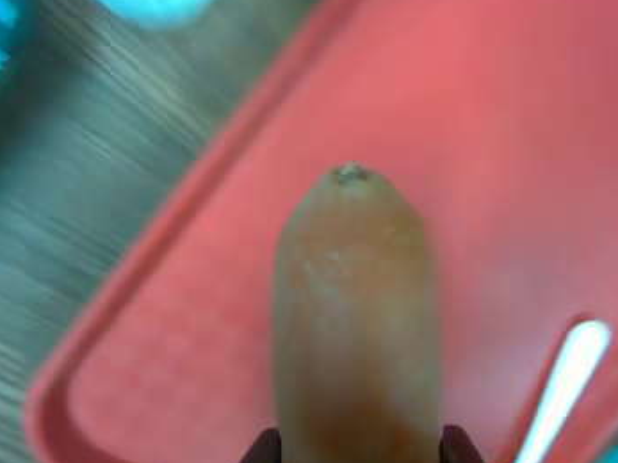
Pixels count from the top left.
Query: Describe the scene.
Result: A long, tapered object in brownish-orange and greenish tones is seen close up above a red tray, with dark gripper tips at the bottom edge. A slim white object, like a handle, lies at the lower right. The tray sits on a greyish wood-grain surface, with bright blue items partly visible at the top left.
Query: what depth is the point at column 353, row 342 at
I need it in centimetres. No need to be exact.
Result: 8 centimeters
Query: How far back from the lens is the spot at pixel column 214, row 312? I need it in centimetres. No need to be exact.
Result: 27 centimeters
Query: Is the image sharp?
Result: No, it's quite blurry.
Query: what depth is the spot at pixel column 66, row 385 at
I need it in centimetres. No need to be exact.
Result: 27 centimeters
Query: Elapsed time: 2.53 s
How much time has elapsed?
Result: 2.53 s
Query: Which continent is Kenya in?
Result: Africa
